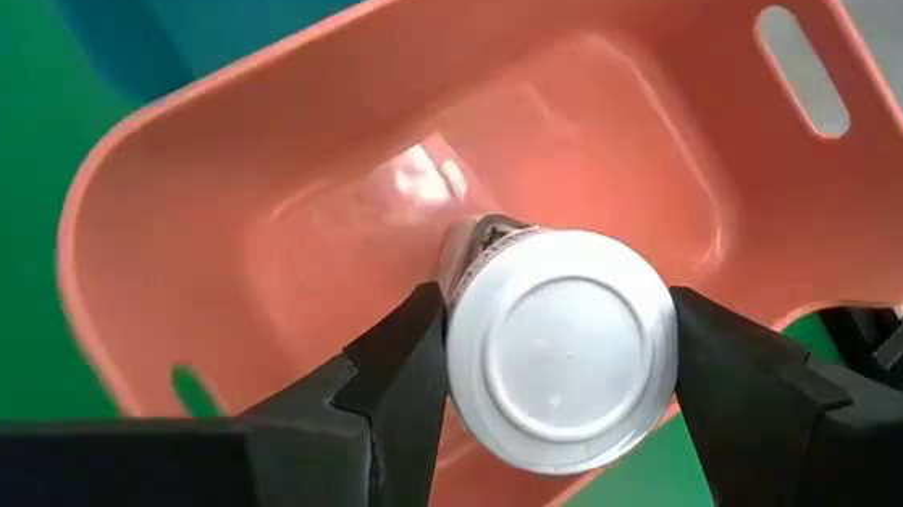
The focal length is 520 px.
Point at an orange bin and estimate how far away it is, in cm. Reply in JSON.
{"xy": [546, 87], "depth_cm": 21.0}
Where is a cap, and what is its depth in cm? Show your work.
Position in the image: (561, 343)
Opposite edges: (561, 231), (561, 473)
Span in pixels = 473 - 231 = 242 px
Actual span ≈ 4.2 cm
Depth = focal length * actual span / span in pixels = 520 * 4.2 / 242 = 9.0 cm
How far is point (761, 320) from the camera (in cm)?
17.9
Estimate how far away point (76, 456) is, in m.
0.033
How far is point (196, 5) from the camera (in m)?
0.188
